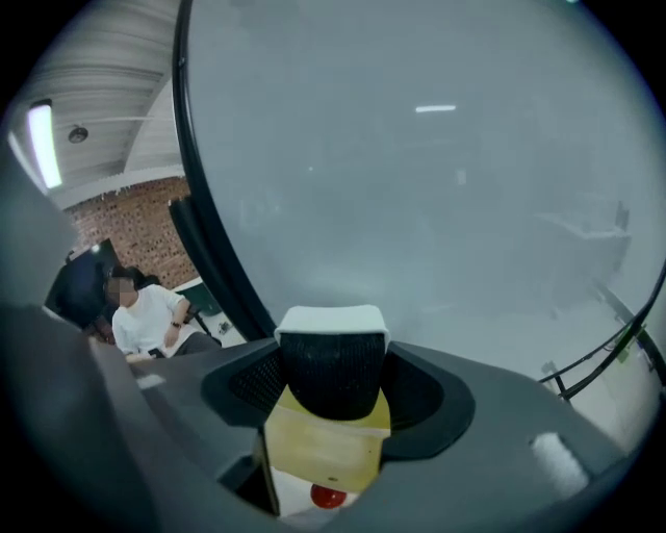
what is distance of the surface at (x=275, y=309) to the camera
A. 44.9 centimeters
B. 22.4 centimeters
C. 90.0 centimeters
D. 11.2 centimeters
D
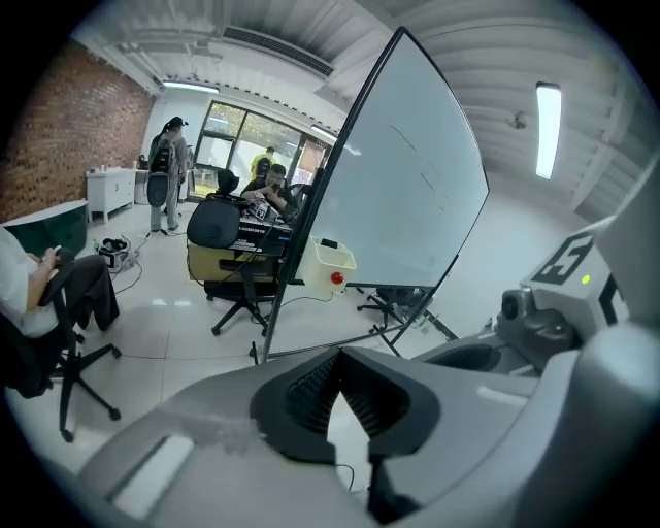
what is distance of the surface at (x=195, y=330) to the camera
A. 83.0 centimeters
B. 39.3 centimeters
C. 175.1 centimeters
A
